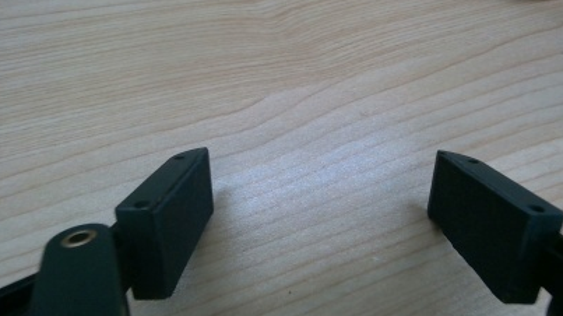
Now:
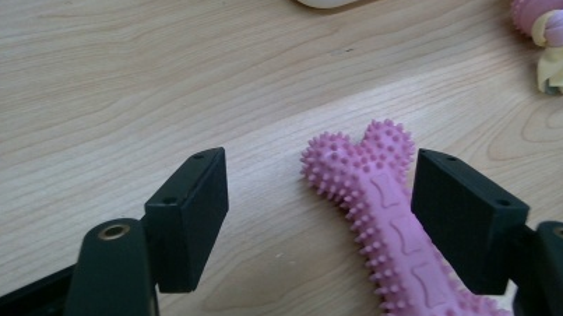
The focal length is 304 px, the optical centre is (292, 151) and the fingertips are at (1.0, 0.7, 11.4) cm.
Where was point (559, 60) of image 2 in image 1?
out of view
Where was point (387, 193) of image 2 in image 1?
out of view
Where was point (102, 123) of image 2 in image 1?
[245, 130]
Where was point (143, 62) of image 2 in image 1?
[294, 47]
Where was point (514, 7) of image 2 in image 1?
out of view
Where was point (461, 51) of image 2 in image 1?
out of view
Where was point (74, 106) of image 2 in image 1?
[205, 102]
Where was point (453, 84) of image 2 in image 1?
out of view
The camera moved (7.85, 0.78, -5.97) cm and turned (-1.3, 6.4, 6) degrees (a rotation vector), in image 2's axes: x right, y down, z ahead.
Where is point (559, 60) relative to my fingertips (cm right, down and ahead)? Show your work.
Match in image 1: out of view, so can't triangulate
Depth by eye ~ 19.4 cm
Right of the camera ~ 17.2 cm
Down from the camera ~ -5.8 cm
From the fingertips = (right, down, depth) - fingertips = (17.2, -5.8, 19.4) - (1.0, 0.7, 11.4) = (16.2, -6.5, 8.0) cm
Between the fingers? no
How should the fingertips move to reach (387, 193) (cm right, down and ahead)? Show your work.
Match in image 1: out of view, so can't triangulate
Depth by eye ~ 13.2 cm
Right of the camera = (x - centre x) * depth / focal length = (387 - 292) * 13.2 / 304 = 4.1 cm
Down from the camera = (y - centre y) * depth / focal length = (193 - 151) * 13.2 / 304 = 1.8 cm
From the fingertips = (right, down, depth) - fingertips = (4.1, 1.8, 13.2) - (1.0, 0.7, 11.4) = (3.1, 1.1, 1.8) cm
Between the fingers? maybe
